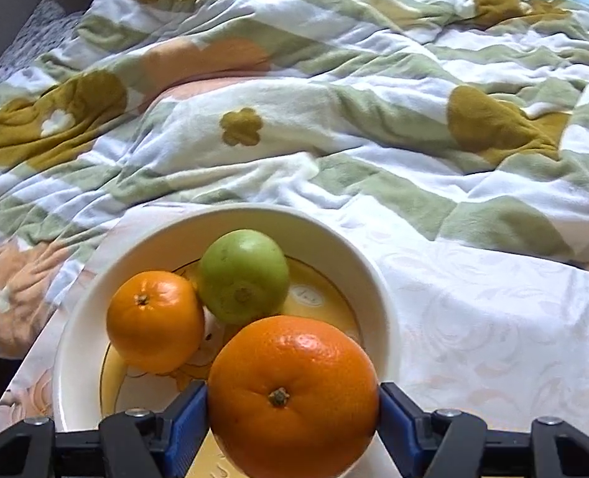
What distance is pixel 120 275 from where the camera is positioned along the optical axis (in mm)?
281

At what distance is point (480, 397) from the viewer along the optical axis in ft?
0.714

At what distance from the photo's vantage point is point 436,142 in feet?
1.953

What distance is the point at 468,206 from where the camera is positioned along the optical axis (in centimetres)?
48.2

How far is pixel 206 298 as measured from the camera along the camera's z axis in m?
0.247

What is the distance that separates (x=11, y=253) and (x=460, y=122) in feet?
2.285

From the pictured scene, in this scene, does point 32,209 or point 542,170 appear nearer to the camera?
point 542,170

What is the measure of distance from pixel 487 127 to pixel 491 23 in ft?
1.372

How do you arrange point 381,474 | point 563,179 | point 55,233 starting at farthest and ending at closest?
point 55,233 → point 563,179 → point 381,474

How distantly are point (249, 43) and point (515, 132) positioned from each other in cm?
46.3

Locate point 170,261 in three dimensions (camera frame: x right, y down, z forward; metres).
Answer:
(-0.081, 0.014, 0.295)

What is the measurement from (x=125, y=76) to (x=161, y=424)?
83.3 centimetres

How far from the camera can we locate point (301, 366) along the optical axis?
4.66 inches

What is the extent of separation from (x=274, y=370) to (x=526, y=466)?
0.068 m

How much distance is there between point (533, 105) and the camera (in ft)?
2.047

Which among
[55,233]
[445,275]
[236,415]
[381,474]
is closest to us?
[236,415]

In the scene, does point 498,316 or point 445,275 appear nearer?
point 498,316

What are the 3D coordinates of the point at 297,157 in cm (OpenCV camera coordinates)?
(0.4, -11.2, 63.4)

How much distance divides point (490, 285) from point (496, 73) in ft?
1.889

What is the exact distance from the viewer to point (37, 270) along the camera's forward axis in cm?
61.8

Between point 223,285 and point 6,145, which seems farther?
point 6,145

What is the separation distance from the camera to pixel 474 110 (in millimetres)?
568

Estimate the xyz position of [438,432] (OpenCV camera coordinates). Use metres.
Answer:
(0.033, 0.043, 0.094)
